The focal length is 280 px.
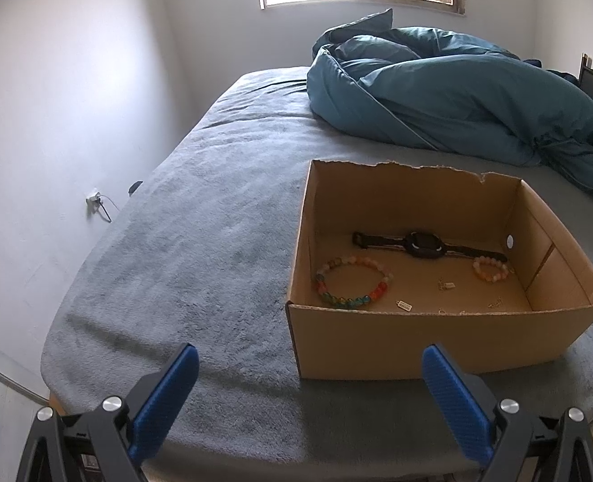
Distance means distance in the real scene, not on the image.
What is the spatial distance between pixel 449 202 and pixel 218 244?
1.058ft

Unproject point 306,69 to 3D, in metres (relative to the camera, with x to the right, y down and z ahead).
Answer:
(0.039, -0.808, 1.122)

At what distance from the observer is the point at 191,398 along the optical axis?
0.739ft

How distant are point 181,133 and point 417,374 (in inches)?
82.76

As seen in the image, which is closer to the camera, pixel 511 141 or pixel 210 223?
pixel 210 223

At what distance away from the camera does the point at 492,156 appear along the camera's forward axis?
1.812 ft

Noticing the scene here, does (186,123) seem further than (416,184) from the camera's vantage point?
Yes

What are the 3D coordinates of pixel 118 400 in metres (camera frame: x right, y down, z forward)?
(-0.056, 0.047, 0.061)

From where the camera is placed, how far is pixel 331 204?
1.172 feet

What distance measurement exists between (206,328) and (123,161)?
145.0 cm

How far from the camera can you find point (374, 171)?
0.321 metres

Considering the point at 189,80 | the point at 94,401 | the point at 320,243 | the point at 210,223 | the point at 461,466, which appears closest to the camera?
the point at 461,466

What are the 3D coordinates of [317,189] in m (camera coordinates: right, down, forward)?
(0.026, -0.065, 0.345)

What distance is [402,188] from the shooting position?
0.330m

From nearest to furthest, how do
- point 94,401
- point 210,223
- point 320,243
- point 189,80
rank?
point 94,401, point 320,243, point 210,223, point 189,80

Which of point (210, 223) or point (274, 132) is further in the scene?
point (274, 132)

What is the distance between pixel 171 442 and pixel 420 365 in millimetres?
244

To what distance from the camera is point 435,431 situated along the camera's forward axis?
0.179 m

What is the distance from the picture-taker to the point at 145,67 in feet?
4.377

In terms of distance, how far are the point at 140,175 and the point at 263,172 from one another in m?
1.302

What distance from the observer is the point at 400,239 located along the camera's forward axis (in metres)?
0.363

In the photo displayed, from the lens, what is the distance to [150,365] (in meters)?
0.251

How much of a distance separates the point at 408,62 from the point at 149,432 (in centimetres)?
76.0
